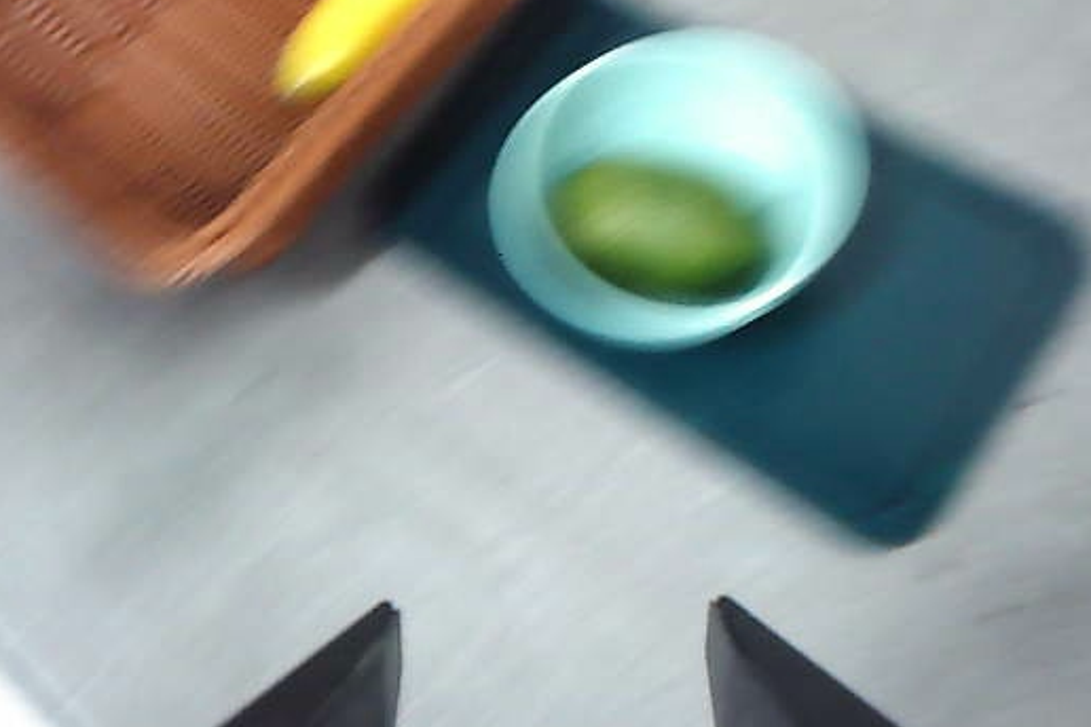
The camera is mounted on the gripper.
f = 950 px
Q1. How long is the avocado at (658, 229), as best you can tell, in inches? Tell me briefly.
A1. close to 3.3 in

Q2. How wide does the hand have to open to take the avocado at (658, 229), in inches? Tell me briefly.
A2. Around 1.8 in, I'd say.

